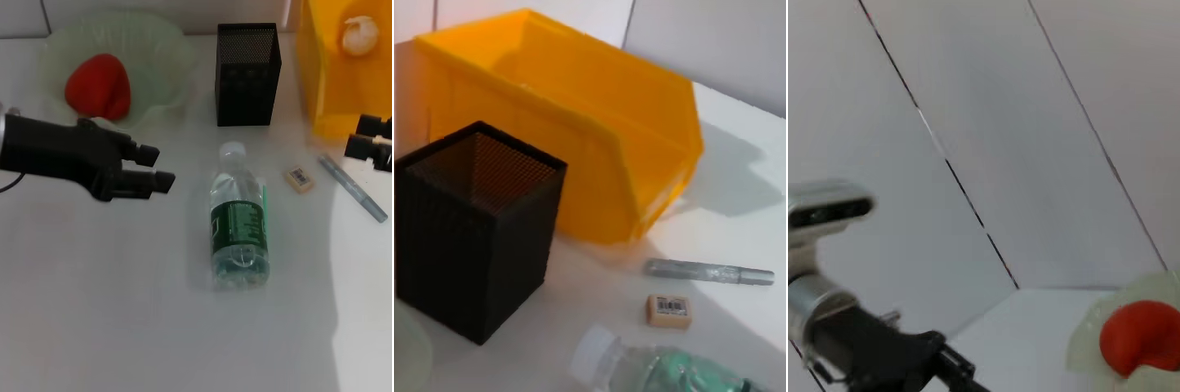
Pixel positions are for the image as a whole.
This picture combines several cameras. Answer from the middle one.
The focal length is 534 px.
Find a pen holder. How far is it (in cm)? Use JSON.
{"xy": [471, 225], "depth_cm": 30.2}
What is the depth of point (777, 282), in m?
0.478
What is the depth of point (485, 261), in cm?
31.1
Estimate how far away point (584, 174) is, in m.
0.413
